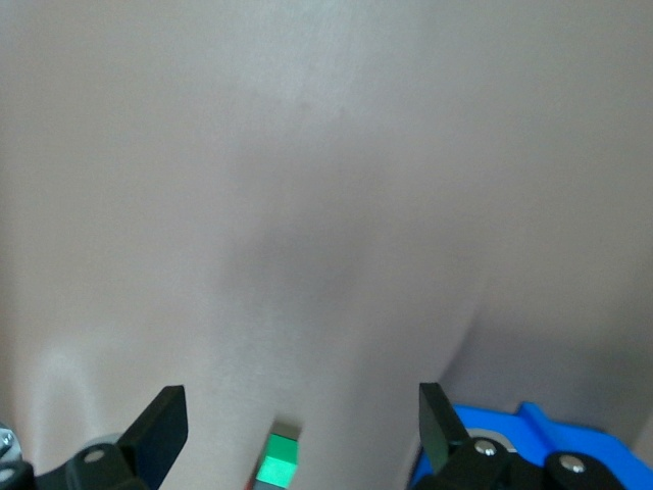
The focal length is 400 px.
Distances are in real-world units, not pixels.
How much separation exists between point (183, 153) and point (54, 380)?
29.2 cm

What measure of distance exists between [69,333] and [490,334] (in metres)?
0.459

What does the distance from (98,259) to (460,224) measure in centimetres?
36.9

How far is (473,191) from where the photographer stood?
39.7 centimetres

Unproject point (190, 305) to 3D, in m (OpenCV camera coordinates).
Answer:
(-0.146, 0.062, 0.415)

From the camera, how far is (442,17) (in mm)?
350

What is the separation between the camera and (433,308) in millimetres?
433

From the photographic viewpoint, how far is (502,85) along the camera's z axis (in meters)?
0.369

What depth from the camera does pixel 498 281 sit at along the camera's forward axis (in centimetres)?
42.8

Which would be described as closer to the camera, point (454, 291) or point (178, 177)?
point (178, 177)

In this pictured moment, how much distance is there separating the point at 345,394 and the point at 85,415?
29.8cm

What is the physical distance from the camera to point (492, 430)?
43.9 cm

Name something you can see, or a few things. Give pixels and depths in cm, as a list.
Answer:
- green cube [278,459]: 44.6 cm

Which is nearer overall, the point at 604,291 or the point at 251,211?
the point at 251,211

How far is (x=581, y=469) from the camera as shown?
9.2cm

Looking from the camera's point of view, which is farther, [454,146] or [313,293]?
[313,293]

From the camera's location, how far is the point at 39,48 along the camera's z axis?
1.099ft

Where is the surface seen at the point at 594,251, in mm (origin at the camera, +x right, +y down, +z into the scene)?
(287, 5, 424)
